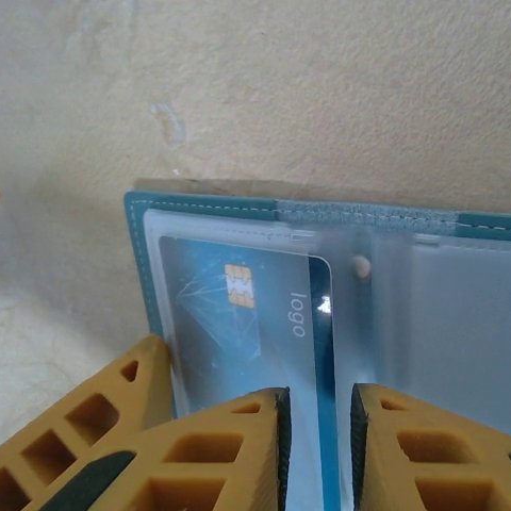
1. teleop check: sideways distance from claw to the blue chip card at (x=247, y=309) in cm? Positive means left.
+2
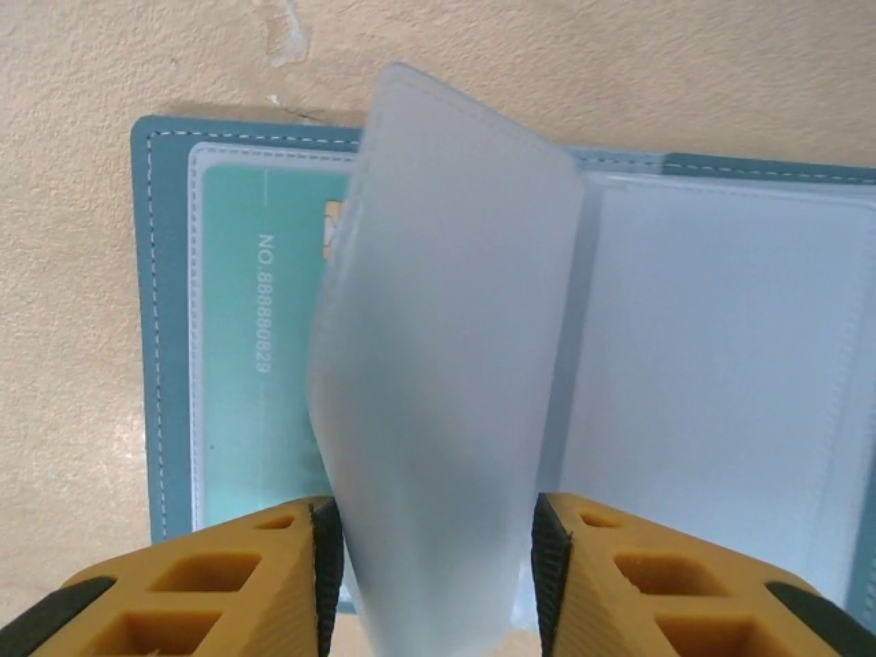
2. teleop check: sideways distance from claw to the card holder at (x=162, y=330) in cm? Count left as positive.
+6
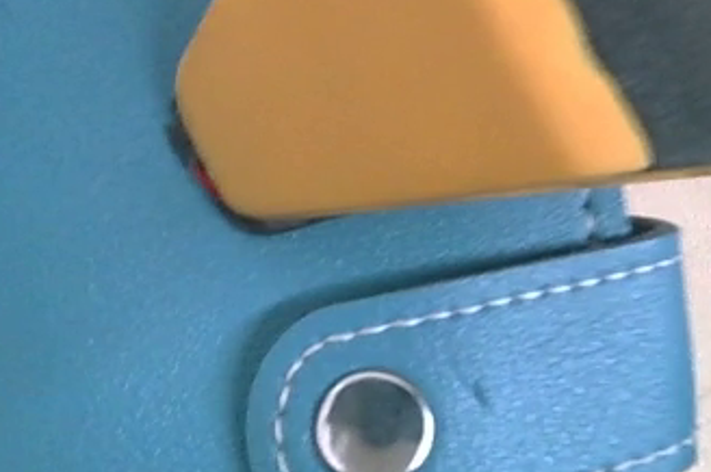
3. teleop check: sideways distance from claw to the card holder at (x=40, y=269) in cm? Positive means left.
+3
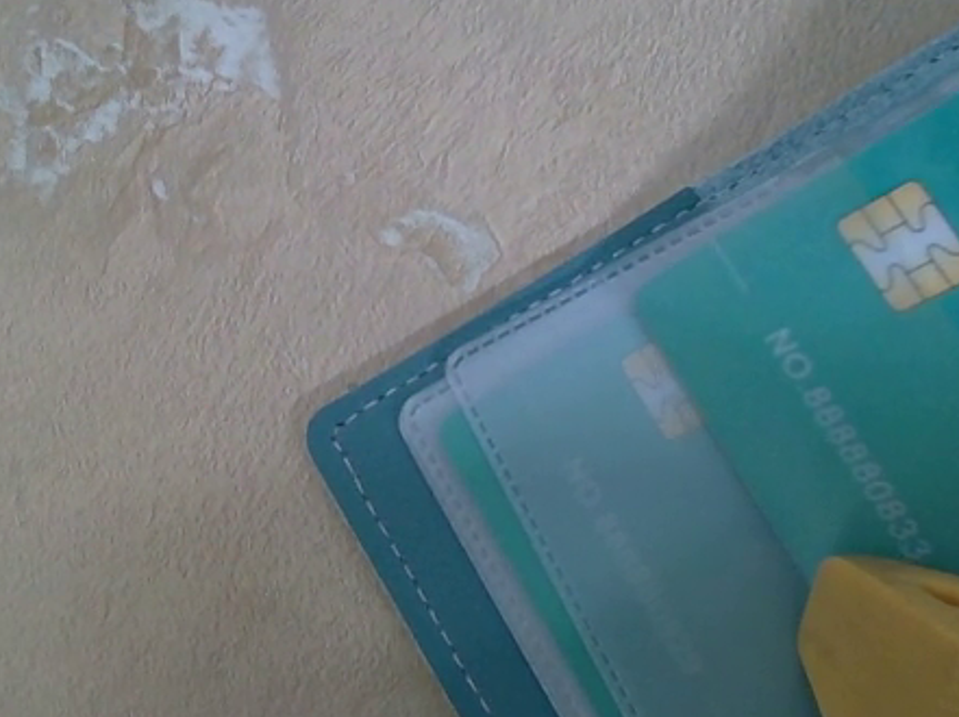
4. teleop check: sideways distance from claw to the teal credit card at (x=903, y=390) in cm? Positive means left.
-6
